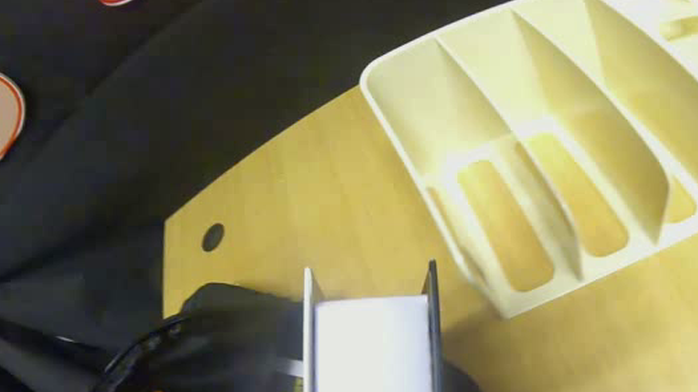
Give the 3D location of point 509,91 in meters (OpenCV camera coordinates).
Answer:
(0.164, -0.136, 0.425)

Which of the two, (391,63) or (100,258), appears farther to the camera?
(100,258)

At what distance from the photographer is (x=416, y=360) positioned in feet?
0.33

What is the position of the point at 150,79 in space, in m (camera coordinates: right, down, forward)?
(-0.267, -0.203, 0.537)

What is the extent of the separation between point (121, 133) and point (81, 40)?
204mm

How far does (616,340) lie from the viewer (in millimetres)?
303

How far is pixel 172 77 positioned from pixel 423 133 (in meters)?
0.36

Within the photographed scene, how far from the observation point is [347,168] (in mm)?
609

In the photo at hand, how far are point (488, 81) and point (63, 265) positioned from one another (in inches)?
35.54

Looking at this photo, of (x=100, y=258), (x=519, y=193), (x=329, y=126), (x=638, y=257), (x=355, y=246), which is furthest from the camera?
(x=100, y=258)

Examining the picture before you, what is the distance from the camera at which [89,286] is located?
0.85 meters

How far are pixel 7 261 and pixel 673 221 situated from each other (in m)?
1.10

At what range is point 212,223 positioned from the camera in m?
0.73

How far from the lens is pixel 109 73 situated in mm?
499

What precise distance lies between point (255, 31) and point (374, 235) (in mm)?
350

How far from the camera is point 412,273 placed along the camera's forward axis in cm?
45.7

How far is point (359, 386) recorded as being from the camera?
98 mm

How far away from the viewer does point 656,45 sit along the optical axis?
279 millimetres

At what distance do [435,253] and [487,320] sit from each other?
0.349ft

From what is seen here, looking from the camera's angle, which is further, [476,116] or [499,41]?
[476,116]

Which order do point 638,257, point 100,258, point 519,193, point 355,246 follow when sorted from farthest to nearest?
1. point 100,258
2. point 355,246
3. point 519,193
4. point 638,257

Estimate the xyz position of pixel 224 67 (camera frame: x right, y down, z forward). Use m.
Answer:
(-0.171, -0.217, 0.570)
